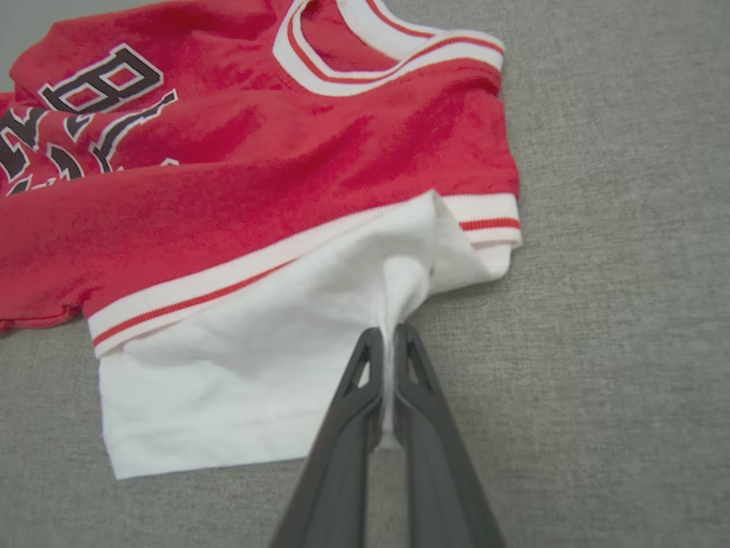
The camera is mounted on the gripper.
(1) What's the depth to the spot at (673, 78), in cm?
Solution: 11.6 centimetres
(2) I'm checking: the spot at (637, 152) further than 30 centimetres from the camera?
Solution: nope
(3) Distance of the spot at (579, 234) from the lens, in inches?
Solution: 4.1 inches
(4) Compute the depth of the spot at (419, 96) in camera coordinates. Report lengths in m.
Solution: 0.122 metres
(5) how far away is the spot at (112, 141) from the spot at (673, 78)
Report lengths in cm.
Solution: 22.4 centimetres
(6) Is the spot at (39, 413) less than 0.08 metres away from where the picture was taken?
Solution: nope
